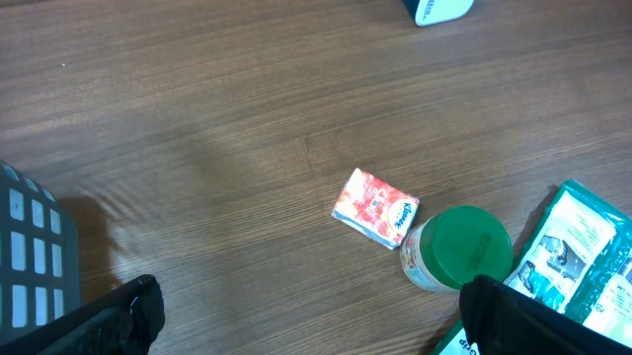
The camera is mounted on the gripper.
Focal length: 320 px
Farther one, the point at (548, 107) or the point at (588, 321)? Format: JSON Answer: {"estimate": "point at (548, 107)"}
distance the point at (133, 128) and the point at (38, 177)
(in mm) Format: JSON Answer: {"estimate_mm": 106}
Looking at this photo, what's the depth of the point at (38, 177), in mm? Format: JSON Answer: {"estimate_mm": 331}
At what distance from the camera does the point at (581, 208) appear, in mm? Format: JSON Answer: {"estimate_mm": 344}
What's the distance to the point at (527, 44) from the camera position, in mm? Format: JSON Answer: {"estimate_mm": 443}
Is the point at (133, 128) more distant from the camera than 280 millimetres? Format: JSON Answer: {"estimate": true}
